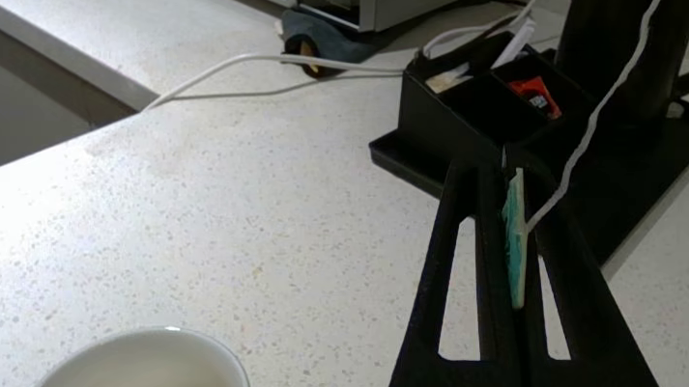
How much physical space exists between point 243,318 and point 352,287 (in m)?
0.08

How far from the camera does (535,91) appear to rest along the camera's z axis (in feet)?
1.92

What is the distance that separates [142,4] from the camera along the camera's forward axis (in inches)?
35.15

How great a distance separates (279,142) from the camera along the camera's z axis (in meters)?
0.63

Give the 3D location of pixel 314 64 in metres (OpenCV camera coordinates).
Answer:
(-0.029, -0.145, 0.711)

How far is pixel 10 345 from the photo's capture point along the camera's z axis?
430 millimetres

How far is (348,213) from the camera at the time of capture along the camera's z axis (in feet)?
1.77

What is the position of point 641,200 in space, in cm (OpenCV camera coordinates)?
(26.5, 0.5, 52.4)

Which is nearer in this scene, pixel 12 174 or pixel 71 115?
pixel 12 174

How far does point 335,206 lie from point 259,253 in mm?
82

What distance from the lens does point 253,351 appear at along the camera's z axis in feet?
1.39

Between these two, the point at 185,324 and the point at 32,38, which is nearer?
the point at 185,324

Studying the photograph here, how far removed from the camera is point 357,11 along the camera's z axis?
0.73m

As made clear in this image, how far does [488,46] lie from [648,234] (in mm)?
237

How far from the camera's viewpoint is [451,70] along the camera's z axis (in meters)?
0.56

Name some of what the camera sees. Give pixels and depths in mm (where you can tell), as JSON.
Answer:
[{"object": "black tray", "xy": [664, 160], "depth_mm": 574}, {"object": "small green-white paper tag", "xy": [512, 247]}, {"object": "white string", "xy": [594, 116]}, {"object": "red packet", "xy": [537, 98], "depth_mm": 577}, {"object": "black box", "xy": [453, 107], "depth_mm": 538}]

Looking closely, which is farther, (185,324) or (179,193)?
(179,193)

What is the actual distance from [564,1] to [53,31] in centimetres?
68.3
